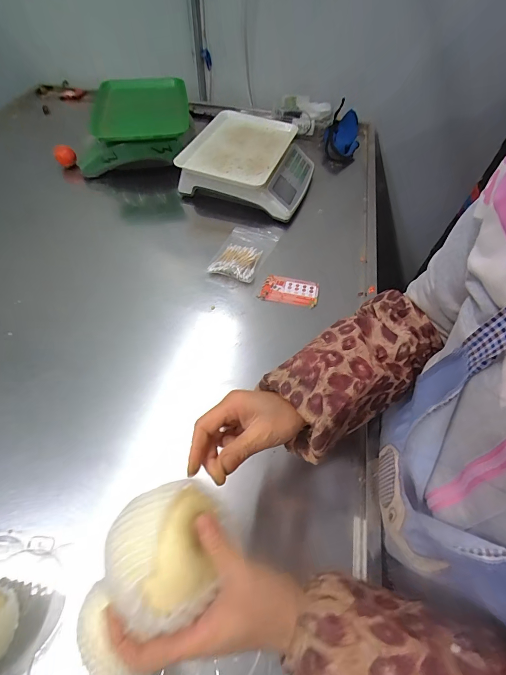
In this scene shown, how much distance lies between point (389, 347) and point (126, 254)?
786mm

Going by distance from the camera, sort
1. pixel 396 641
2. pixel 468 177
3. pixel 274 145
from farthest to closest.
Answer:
pixel 468 177 → pixel 274 145 → pixel 396 641

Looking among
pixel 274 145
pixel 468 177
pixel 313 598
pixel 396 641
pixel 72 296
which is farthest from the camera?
pixel 468 177

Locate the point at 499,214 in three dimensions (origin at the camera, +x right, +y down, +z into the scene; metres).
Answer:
(0.173, -0.086, 0.229)

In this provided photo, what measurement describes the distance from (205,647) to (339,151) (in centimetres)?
100.0

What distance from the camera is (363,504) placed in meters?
0.444

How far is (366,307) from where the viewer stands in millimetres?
410

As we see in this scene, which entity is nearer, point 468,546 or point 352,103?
point 468,546

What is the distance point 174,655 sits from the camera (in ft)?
0.716

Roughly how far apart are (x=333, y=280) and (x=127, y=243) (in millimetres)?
559

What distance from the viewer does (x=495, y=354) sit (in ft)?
0.705

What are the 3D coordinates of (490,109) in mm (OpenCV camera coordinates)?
(669, -644, 923)

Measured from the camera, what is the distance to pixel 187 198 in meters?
0.797

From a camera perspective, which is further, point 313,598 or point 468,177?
point 468,177

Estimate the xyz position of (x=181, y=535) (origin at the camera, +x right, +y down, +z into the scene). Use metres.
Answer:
(-0.050, 0.138, 0.229)

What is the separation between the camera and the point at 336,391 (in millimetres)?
312

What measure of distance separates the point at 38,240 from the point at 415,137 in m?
1.049

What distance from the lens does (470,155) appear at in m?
1.012

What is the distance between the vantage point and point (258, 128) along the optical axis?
0.835m

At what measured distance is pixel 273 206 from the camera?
0.735 m

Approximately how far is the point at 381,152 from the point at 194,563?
1.060 meters

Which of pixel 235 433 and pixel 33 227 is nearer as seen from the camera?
pixel 235 433

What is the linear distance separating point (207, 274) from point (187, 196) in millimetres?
264
